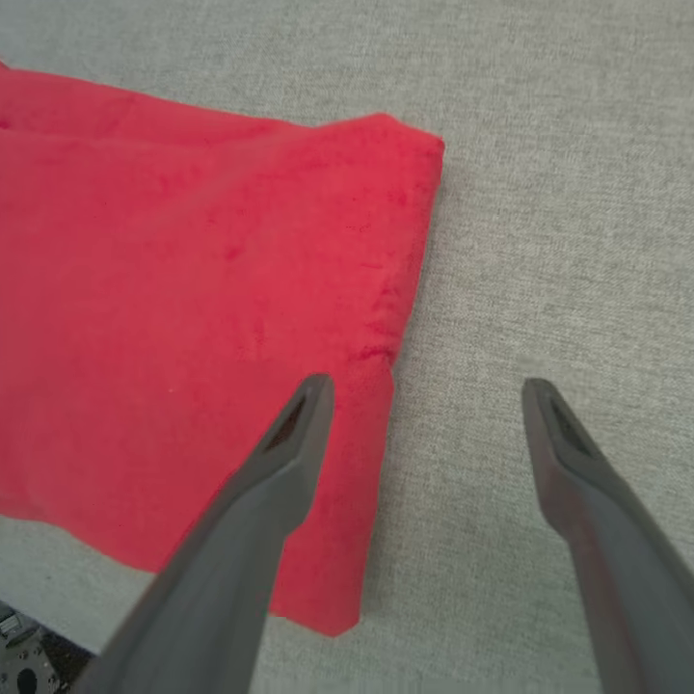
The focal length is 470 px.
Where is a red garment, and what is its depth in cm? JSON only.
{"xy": [159, 256], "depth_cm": 15.6}
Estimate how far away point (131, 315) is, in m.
0.154
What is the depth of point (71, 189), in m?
0.170
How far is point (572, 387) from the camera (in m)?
0.146
